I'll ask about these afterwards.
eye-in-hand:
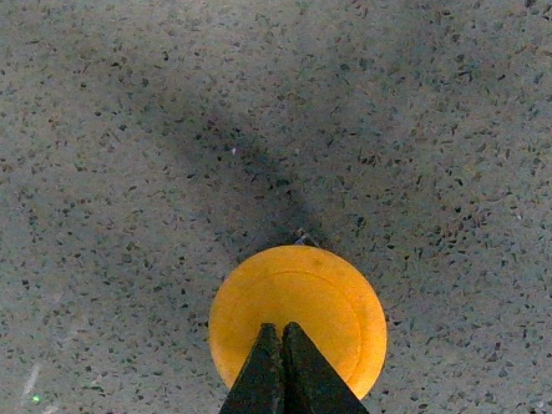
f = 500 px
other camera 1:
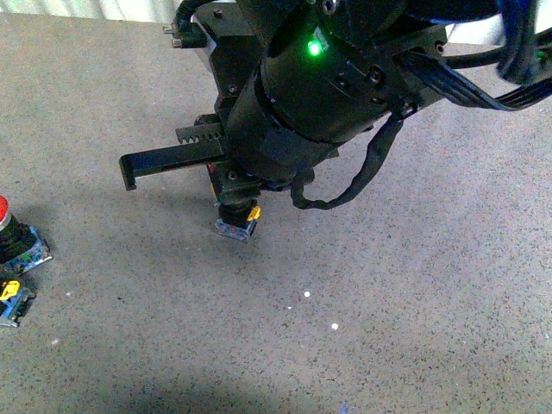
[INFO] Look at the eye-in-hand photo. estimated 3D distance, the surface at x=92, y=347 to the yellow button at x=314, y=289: 10 centimetres.
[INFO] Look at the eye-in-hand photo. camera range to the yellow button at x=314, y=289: 10 centimetres.
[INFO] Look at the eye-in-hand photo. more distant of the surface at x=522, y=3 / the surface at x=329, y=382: The surface at x=522, y=3.
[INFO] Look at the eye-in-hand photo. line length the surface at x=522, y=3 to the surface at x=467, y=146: 5 centimetres.
